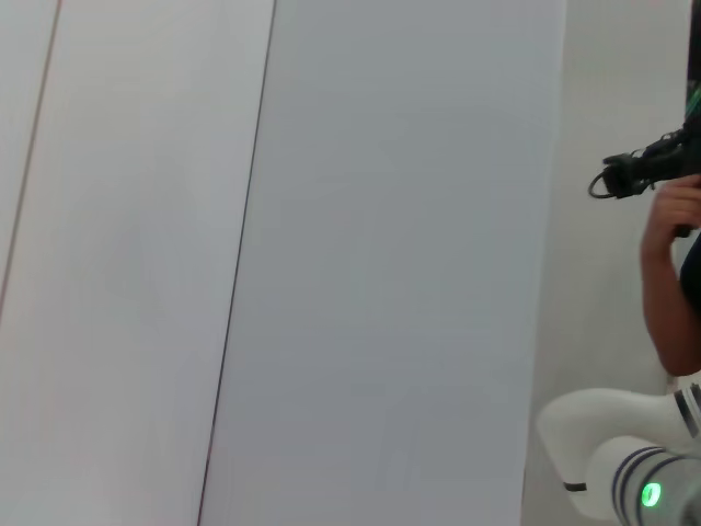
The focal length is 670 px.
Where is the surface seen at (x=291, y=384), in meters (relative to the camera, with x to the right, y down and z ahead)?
(-0.066, 0.151, 0.854)

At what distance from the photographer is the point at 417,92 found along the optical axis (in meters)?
0.89

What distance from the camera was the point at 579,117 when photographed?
6.054 ft

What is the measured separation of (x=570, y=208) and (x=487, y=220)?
41.37 inches

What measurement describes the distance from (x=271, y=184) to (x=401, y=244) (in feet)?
0.65

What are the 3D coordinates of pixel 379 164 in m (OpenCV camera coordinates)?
(0.048, -0.134, 0.884)

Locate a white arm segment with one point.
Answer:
(613, 449)

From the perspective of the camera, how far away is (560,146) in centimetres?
184.2

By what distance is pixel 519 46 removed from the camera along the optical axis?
2.879ft

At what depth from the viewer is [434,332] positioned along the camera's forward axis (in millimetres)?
833

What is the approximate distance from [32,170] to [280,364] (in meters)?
0.41

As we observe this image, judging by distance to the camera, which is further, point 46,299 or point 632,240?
point 632,240

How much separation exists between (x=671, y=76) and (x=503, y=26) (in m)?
1.17

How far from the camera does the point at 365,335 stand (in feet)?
2.78

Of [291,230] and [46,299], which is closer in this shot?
[46,299]

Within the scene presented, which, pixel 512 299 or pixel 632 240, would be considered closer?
pixel 512 299

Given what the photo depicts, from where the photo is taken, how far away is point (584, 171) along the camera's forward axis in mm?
1816

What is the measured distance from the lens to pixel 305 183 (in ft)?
2.95
